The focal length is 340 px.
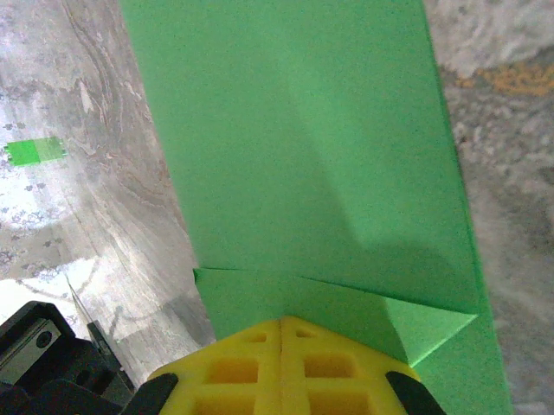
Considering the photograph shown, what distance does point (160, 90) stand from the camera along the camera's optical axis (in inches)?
4.45

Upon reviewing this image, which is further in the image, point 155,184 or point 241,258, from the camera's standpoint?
point 155,184

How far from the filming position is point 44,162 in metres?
0.43

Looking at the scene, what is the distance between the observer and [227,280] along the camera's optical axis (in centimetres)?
11.4

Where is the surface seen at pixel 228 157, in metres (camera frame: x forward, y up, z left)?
(0.093, 0.014, 0.014)

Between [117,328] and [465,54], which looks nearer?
[465,54]

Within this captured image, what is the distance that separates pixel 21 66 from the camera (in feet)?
1.15

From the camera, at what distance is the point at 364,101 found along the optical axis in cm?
5.7

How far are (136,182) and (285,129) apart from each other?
115 millimetres

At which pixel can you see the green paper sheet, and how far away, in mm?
[302, 155], 71 mm

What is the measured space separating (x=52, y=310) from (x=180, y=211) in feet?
0.21

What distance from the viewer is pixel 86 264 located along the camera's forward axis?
0.40 meters

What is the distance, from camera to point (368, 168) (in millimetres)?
60

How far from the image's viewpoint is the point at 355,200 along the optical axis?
0.06m

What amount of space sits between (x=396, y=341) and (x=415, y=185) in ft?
0.10

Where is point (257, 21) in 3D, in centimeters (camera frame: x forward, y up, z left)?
(7.0, 3.9, 0.4)

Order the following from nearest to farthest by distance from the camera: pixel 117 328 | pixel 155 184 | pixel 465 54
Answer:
1. pixel 465 54
2. pixel 155 184
3. pixel 117 328
